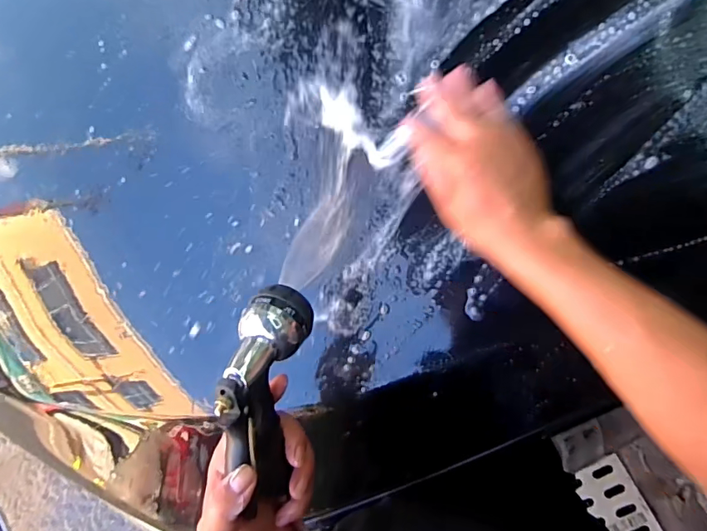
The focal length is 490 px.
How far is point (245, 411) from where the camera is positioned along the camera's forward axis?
14.73 inches

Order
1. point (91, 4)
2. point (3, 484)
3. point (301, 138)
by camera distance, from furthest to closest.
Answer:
1. point (91, 4)
2. point (3, 484)
3. point (301, 138)

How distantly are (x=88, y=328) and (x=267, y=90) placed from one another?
1.218 metres

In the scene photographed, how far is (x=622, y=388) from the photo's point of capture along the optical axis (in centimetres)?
36.8

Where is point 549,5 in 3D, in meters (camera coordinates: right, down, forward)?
(0.182, -0.241, 0.459)

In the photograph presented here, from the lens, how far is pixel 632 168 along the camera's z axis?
451 mm

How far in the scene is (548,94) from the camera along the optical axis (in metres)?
0.468

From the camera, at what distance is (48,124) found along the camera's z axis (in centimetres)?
192.9

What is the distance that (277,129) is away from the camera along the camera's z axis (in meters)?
0.533

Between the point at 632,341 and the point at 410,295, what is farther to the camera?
the point at 410,295

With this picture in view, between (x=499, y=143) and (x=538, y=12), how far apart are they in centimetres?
13.6

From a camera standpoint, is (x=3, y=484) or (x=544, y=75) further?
(x=3, y=484)

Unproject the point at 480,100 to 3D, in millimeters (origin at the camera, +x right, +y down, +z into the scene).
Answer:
(121, -157, 470)

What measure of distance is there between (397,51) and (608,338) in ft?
1.079

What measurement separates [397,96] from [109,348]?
1296 mm

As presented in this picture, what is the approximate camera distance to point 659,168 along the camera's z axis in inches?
17.56

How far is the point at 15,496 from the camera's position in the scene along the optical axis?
5.505ft

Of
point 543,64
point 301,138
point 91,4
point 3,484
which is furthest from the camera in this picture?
point 91,4

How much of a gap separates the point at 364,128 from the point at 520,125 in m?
0.152

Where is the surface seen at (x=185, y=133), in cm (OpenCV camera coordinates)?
(-19.2, -15.0, 56.5)

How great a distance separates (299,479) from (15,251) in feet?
4.270

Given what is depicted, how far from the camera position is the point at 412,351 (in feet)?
1.682

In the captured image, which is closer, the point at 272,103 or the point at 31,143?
the point at 272,103
